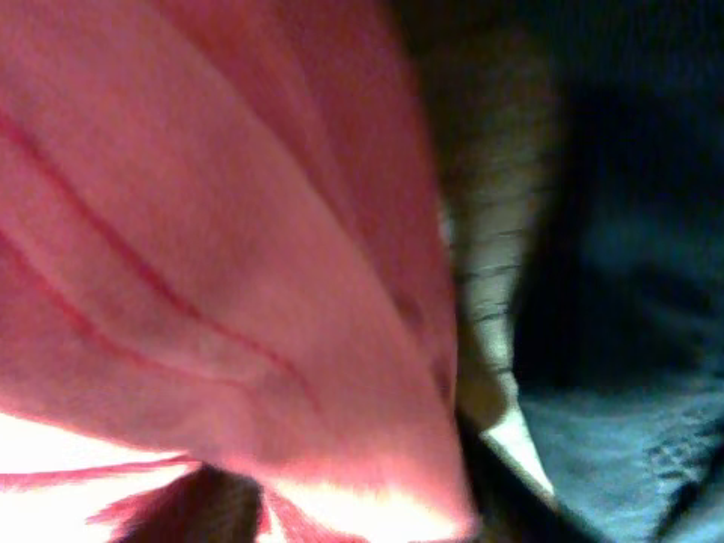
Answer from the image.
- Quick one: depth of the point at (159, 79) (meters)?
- 0.049 m
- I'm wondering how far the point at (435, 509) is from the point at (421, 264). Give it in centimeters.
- 3.9 cm
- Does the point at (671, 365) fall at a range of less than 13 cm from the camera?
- yes
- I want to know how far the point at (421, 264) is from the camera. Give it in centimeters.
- 6.6 cm
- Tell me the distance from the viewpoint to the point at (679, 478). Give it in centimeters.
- 9.0 cm
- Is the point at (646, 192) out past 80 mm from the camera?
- no
